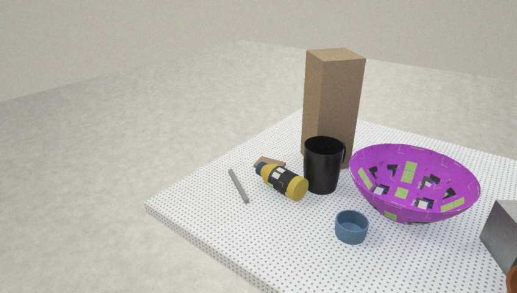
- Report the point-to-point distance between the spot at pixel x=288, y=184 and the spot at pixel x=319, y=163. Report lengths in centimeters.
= 6.9
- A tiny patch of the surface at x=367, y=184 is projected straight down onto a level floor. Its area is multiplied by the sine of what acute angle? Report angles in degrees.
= 41
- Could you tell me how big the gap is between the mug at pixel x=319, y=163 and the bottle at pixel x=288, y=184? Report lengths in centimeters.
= 0.8
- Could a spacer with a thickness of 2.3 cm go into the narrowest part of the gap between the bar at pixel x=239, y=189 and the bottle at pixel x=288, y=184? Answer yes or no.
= Yes
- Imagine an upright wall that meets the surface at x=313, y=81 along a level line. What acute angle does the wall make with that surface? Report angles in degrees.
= 0
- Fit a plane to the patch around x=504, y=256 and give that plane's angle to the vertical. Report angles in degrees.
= 0
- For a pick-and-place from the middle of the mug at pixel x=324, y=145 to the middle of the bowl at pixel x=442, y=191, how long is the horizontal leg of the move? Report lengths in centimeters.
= 15.6
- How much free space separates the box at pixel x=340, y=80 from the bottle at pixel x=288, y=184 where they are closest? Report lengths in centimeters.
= 6.8
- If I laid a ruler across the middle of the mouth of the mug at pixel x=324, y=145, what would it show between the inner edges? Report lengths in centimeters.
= 7.3
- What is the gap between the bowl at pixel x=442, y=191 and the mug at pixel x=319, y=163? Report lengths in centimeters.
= 1.4
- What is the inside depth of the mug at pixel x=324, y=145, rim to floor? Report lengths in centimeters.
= 9.1
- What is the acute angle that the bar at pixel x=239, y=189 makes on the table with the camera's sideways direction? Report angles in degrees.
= 69
